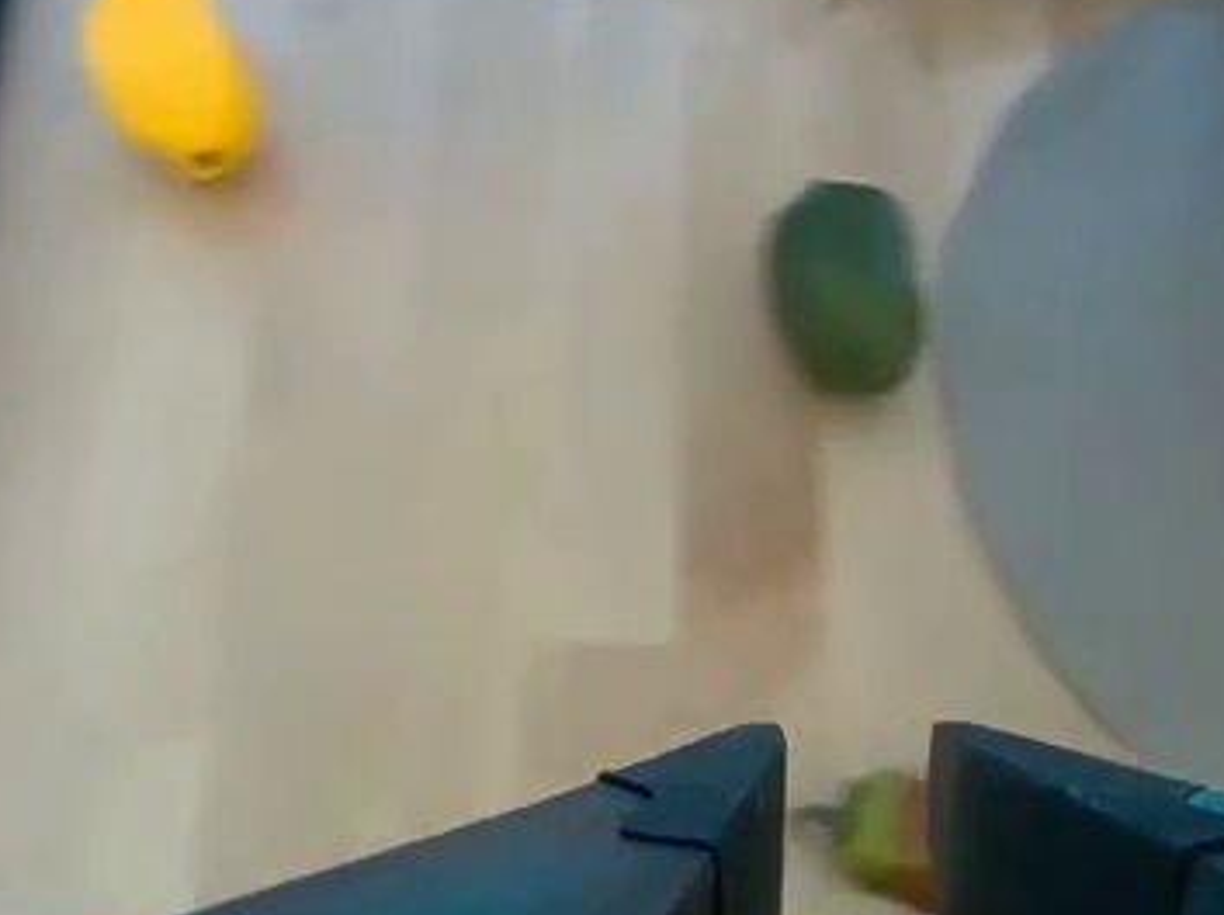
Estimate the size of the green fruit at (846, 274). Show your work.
True span ≈ 6.8 cm
Edges: (846, 185), (846, 393)
Span in pixels = 393 - 185 = 208 px
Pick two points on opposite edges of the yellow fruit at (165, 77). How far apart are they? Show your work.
True span ≈ 4.7 cm
Edges: (102, 109), (232, 44)
Span in pixels = √((232 - 102)² + (109 - 44)²) = 145 px
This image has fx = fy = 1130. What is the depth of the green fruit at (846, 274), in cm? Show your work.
Distance from the camera = focal length × true span / span in pixels = 1130 × 6.8 / 208 = 36.9 cm
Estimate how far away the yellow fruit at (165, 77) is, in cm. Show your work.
Distance from the camera = focal length × true span / span in pixels = 1130 × 4.7 / 145 = 36.6 cm
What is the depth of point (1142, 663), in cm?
37.7
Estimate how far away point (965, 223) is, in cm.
42.1
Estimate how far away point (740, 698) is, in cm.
36.3
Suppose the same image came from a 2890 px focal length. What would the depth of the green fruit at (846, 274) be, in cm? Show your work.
Distance from the camera = focal length × true span / span in pixels = 2890 × 6.8 / 208 = 94.5 cm
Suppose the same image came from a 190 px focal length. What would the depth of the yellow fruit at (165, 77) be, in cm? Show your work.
Distance from the camera = focal length × true span / span in pixels = 190 × 4.7 / 145 = 6.2 cm
